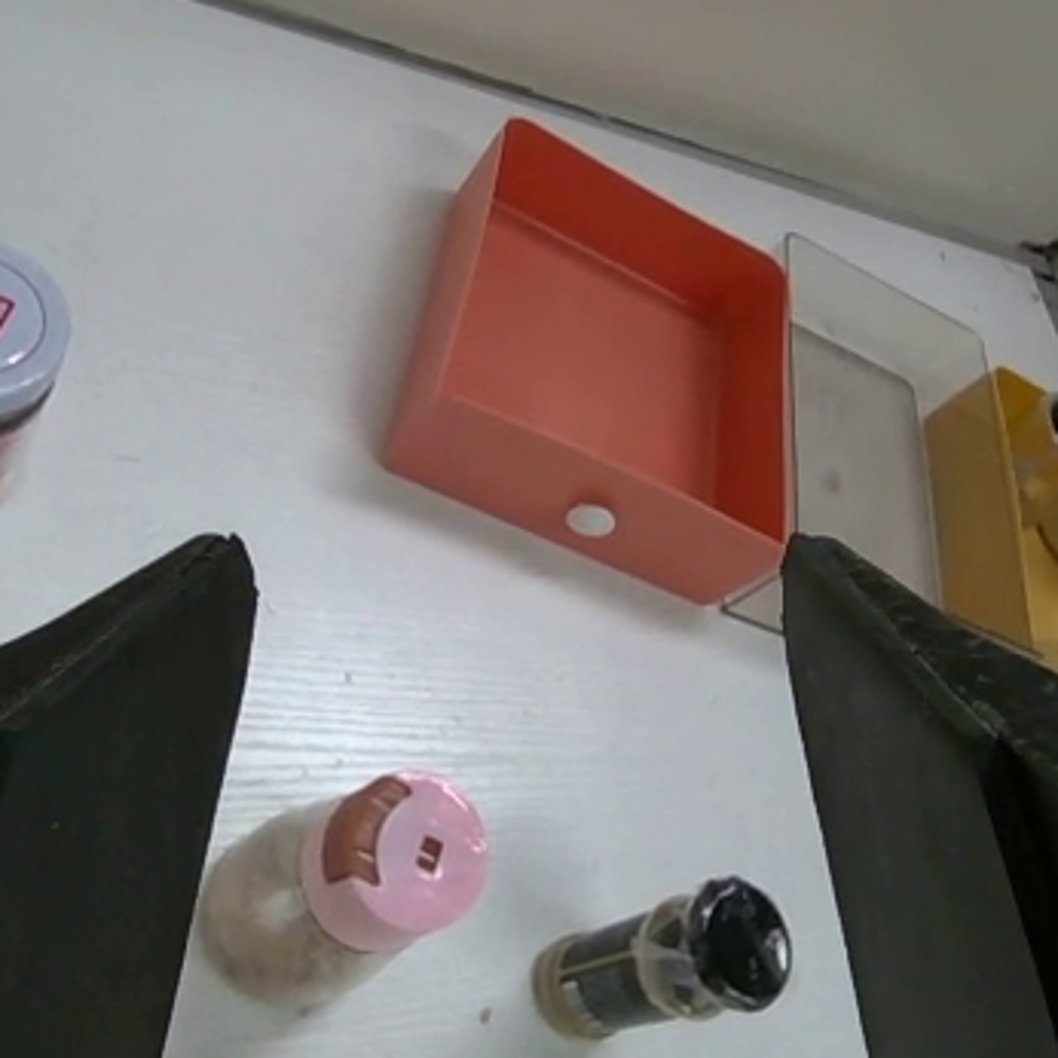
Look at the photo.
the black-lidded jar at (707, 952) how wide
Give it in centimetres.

Just about 3.4 centimetres.

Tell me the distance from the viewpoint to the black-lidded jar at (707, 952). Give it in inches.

15.0 inches, roughly.

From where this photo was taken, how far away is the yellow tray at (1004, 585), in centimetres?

The yellow tray at (1004, 585) sits about 65.7 centimetres away.

